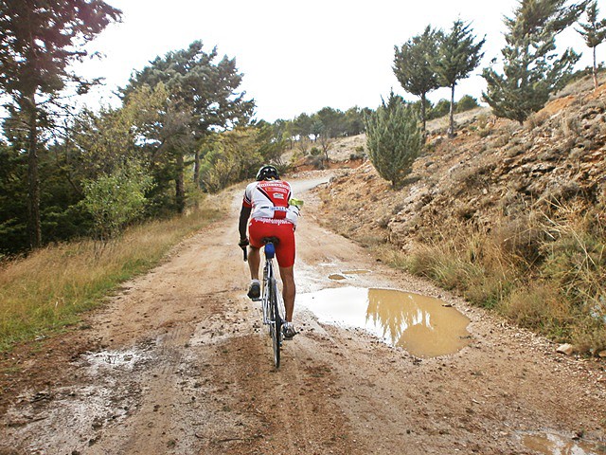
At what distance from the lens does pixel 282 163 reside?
48219 mm

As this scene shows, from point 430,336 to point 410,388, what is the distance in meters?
1.48

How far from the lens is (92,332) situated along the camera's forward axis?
4.76 meters

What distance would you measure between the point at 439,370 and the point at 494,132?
1694cm

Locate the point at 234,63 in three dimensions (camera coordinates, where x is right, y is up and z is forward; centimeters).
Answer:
(-414, 990, 2223)

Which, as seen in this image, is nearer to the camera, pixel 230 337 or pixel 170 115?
pixel 230 337

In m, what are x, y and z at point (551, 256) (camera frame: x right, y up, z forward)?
(3.64, -0.42, 5.40)

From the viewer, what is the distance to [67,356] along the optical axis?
13.1ft

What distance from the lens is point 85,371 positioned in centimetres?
368

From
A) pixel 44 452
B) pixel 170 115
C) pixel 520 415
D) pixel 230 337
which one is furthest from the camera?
pixel 170 115

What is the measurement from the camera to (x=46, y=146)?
11508 millimetres

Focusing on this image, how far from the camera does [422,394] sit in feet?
10.8

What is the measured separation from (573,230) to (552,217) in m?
1.02

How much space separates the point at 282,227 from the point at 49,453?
254 cm

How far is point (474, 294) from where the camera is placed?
19.3 feet

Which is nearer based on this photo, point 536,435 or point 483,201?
point 536,435

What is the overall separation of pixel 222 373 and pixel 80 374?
54.8 inches

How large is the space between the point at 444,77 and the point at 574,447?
88.6 feet

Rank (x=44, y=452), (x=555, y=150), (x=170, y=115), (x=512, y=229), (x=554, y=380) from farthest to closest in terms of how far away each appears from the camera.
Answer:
(x=170, y=115), (x=555, y=150), (x=512, y=229), (x=554, y=380), (x=44, y=452)

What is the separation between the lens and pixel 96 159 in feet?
38.4

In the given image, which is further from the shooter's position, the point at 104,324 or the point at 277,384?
the point at 104,324

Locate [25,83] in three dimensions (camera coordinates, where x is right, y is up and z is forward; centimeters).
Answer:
(-524, 270, 695)

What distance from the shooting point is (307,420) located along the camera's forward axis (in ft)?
9.45
